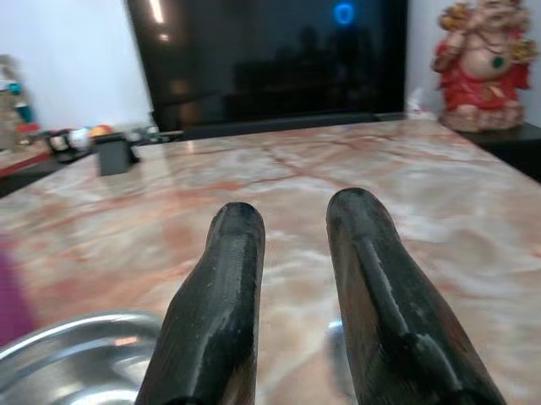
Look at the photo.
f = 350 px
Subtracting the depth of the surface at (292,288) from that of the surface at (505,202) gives 9 cm.
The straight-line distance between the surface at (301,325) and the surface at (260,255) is 18 cm.
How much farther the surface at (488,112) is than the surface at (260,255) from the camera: 102 cm.
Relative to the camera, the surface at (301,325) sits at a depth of 24 cm.
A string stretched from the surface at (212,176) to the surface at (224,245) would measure 50 cm.
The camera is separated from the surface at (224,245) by 8 cm.
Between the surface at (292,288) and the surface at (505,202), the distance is 26 cm.
